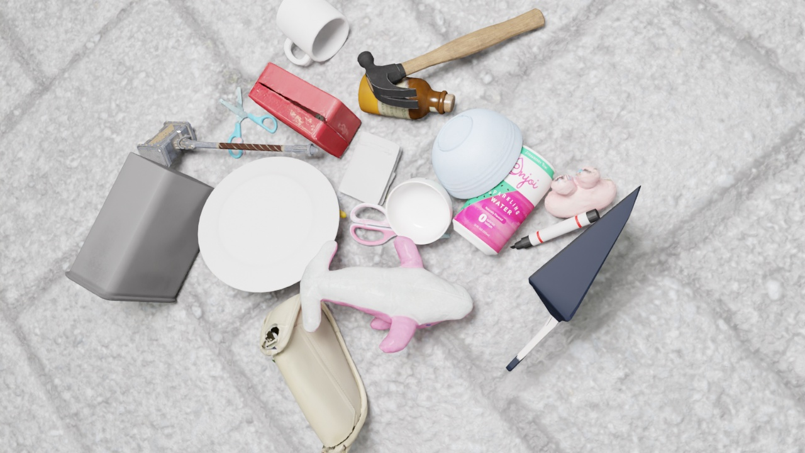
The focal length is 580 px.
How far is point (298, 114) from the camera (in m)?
0.930
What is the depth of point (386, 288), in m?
0.836
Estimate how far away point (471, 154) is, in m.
0.853
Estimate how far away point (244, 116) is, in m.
1.054
